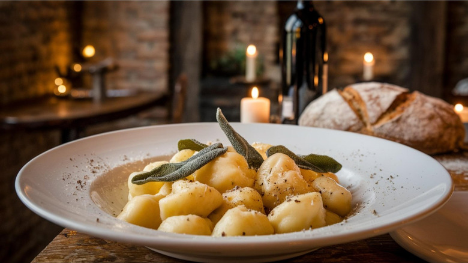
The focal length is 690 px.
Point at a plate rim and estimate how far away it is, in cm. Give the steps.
Location: (231, 239)
Edges: (18, 194), (441, 206)
Apparent span = sqrt((441 - 18)**2 + (206 - 194)**2) = 423 px
Physical span ~ 28.2 cm
Distance = focal length * physical span / apparent span = 690 * 28.2 / 423 = 46.0 cm
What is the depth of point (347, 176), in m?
0.631
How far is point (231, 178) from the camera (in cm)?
55.2
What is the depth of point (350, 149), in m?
0.668
